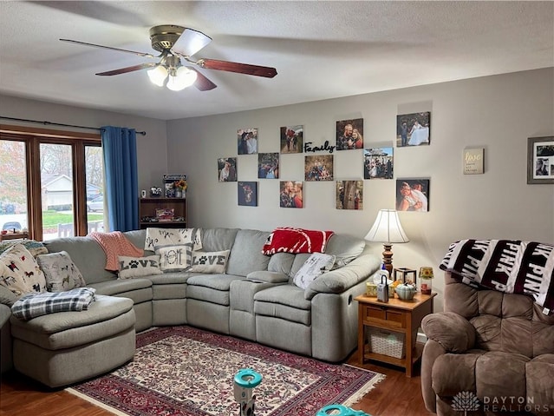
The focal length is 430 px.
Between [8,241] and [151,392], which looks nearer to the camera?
[151,392]

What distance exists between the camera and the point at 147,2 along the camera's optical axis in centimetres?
215

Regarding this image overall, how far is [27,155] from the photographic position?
15.1ft

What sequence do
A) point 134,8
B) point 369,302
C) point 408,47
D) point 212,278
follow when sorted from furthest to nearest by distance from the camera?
point 212,278
point 369,302
point 408,47
point 134,8

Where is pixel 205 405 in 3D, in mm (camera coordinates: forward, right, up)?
(2835, -470, -1300)

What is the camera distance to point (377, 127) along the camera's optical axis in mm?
4243

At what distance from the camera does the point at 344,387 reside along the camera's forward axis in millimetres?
3096

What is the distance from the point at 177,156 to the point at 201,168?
0.48 metres

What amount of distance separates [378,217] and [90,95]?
307 centimetres

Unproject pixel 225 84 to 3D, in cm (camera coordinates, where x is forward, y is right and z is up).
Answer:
(389, -46, 111)

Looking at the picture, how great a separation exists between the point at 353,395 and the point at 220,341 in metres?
1.48

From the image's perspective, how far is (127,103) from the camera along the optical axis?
4.76 m

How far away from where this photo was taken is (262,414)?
2.72 meters

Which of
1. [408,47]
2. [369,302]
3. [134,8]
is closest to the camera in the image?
[134,8]

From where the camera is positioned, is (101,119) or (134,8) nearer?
(134,8)

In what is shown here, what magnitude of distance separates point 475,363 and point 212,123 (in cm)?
417

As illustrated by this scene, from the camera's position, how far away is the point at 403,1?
7.00 feet

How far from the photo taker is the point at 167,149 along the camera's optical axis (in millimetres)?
6034

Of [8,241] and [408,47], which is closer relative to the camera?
[408,47]

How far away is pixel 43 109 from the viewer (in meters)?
4.61

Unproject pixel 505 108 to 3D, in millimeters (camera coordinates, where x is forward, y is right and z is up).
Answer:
(3566, 1900, 821)

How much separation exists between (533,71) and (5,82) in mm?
4455

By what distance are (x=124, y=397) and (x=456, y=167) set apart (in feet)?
10.6
